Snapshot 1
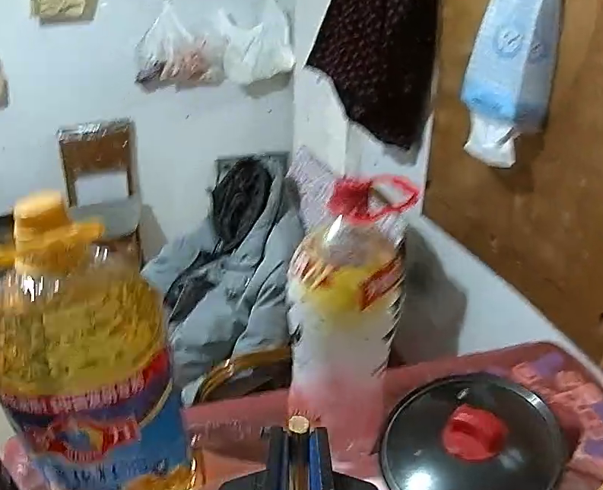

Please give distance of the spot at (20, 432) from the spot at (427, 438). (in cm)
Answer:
35.1 centimetres.
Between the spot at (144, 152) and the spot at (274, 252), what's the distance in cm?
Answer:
151.0 centimetres.
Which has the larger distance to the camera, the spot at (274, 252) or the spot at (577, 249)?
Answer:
The spot at (274, 252).
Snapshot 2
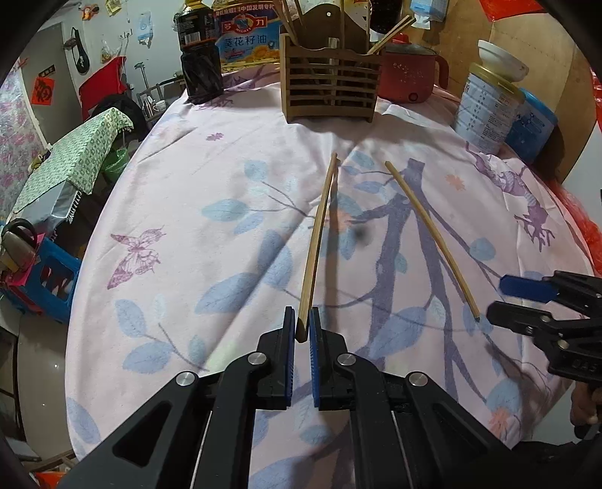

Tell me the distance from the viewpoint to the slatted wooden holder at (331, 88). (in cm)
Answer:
26.7 centimetres.
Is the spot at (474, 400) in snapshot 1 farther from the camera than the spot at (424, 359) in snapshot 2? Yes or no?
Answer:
Yes.
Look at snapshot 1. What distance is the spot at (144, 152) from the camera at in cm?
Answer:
222.6 centimetres.
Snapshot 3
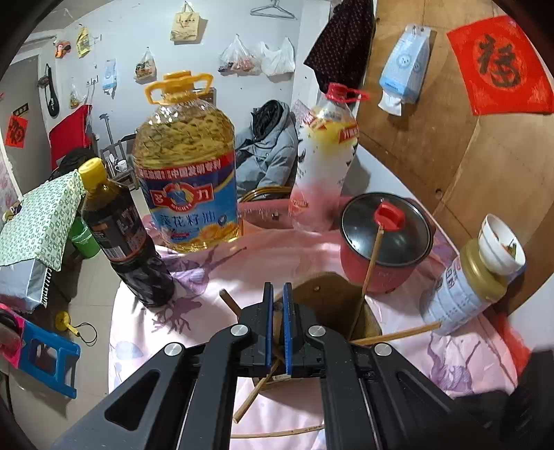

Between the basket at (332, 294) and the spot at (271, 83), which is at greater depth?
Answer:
The spot at (271, 83).
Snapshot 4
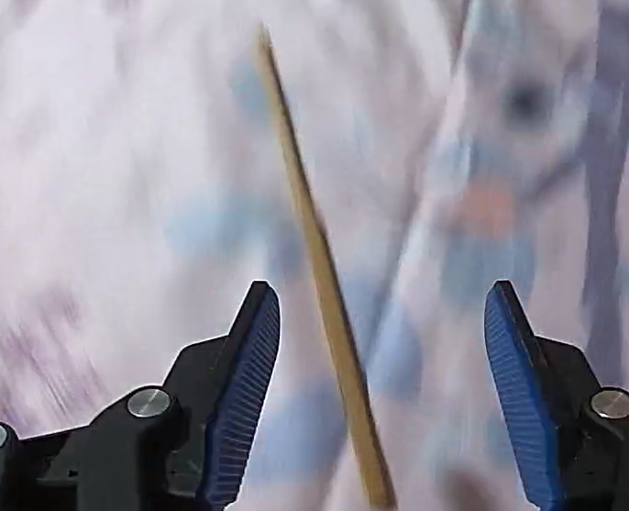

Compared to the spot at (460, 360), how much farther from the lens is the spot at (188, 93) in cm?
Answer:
4.8 centimetres.
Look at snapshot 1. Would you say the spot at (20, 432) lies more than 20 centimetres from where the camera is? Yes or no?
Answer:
Yes.
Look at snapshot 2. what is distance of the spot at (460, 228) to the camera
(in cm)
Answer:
21.0 centimetres.
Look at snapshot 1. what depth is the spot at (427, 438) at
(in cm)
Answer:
37.1 centimetres.
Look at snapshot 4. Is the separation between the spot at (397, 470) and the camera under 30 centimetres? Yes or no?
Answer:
Yes.
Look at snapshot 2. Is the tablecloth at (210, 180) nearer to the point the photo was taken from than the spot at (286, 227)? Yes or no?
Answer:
No.
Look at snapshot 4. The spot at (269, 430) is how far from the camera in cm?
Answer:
19.1 centimetres.
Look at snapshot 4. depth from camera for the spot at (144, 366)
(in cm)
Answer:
20.0 centimetres.
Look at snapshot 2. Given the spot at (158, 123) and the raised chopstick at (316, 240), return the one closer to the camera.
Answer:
The raised chopstick at (316, 240).
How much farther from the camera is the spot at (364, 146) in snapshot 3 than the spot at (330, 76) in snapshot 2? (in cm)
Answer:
69.4 centimetres.
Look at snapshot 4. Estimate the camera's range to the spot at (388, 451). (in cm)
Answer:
18.7 centimetres.
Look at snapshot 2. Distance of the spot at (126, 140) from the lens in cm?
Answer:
167.6 centimetres.
